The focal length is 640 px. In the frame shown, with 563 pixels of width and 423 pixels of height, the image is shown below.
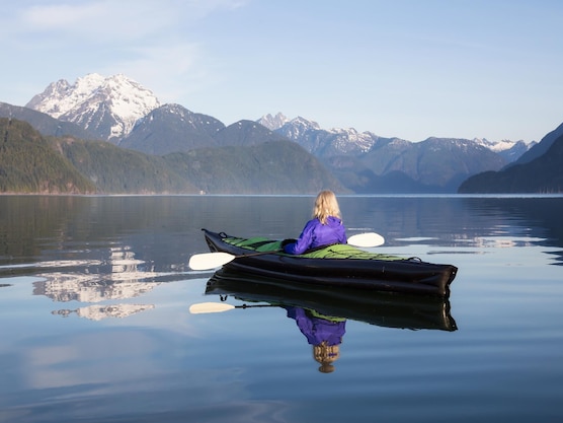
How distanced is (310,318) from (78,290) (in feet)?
23.1

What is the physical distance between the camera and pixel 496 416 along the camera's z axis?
24.2 ft

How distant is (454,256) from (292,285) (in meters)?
10.6

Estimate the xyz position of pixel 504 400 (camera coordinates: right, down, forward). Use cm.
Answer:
(276, 233, 795)

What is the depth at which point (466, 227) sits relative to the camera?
144 ft

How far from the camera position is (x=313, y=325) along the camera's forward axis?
12.6 metres

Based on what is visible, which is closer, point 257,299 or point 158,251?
point 257,299

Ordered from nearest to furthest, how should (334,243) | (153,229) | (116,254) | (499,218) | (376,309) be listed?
(376,309)
(334,243)
(116,254)
(153,229)
(499,218)

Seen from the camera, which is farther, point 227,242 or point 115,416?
point 227,242

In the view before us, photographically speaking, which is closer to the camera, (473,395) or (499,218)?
(473,395)

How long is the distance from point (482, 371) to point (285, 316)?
5228 mm

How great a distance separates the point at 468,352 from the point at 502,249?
1944 cm

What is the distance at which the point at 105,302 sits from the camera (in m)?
15.3

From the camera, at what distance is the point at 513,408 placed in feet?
25.1

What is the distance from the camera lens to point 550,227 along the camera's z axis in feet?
145

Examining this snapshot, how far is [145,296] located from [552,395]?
10.6 m

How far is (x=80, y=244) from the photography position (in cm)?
3024

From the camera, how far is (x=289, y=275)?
17.6 m

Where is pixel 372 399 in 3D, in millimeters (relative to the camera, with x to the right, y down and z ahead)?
(1136, 2350, 8017)

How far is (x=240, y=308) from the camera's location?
48.5 feet

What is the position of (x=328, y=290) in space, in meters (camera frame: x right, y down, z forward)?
(1.22, 2.05, 16.56)

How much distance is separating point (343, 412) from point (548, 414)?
2357 mm

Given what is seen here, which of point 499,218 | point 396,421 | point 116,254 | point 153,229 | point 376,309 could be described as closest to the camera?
point 396,421
